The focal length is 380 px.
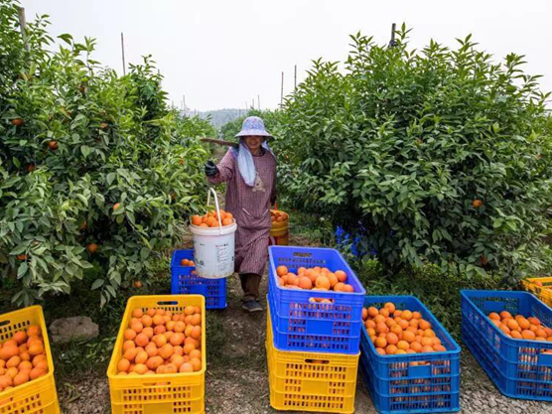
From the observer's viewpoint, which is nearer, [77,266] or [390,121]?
[77,266]

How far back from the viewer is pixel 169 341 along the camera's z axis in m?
2.46

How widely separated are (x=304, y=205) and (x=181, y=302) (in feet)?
4.56

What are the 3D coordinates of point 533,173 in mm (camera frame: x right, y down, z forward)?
(2073, -272, 3028)

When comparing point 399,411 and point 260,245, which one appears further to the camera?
point 260,245

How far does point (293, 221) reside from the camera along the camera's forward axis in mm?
6749

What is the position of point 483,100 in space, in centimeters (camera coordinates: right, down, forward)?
(164, -84, 299)

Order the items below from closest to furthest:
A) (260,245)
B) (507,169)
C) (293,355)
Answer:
(293,355) < (507,169) < (260,245)

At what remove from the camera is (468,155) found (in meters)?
2.88

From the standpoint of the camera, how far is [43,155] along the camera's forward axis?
260cm

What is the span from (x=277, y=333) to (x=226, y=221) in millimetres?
1105

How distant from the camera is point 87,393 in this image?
2452 mm

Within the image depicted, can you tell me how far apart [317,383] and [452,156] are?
193 cm

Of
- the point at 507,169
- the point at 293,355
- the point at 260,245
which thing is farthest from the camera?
the point at 260,245

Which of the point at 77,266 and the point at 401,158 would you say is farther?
the point at 401,158

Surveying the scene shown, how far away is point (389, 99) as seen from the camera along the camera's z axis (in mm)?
3273

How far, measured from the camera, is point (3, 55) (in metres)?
2.82

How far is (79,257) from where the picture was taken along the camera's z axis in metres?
2.29

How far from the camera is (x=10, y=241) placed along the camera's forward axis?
2.09 meters

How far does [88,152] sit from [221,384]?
175 cm

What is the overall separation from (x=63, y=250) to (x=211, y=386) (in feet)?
4.23

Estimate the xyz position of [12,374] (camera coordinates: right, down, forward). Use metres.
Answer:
(-1.44, 0.91, 2.11)

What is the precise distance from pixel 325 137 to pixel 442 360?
5.98ft
